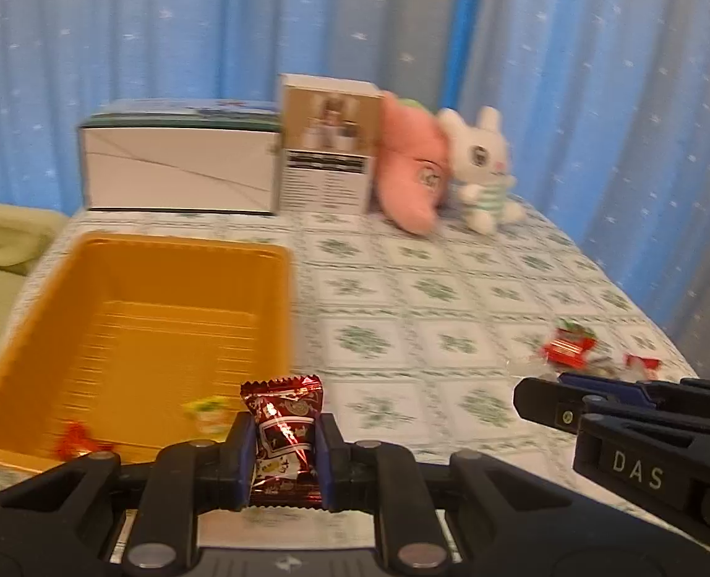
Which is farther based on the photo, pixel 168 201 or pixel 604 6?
pixel 604 6

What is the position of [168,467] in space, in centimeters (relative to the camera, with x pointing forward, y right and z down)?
(8.3, -3.7, 3.6)

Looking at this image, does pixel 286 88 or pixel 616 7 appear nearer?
pixel 286 88

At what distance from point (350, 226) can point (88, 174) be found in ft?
1.223

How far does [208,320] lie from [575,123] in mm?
851

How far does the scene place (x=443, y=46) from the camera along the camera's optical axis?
738 mm

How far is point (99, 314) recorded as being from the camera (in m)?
0.398

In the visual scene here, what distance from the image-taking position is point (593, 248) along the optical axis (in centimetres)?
101.2

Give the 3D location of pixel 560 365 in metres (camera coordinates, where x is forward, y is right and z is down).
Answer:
(0.466, 0.228, 0.080)

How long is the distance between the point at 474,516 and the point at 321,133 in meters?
0.586

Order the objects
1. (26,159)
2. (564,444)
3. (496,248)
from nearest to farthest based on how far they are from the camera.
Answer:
1. (564,444)
2. (496,248)
3. (26,159)

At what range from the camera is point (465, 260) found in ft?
2.021

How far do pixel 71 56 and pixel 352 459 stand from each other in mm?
1091

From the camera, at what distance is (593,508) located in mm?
67

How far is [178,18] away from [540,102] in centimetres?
73.8

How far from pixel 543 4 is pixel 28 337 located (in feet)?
3.030

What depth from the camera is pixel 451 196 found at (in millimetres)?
811

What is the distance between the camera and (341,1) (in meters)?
0.754

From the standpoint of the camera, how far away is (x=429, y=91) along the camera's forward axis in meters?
0.787

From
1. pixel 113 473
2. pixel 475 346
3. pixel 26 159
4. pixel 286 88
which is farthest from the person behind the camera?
pixel 26 159

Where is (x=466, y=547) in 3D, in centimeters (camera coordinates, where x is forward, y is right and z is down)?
(7.6, 2.3, 4.9)

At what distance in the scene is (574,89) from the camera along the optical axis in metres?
0.831
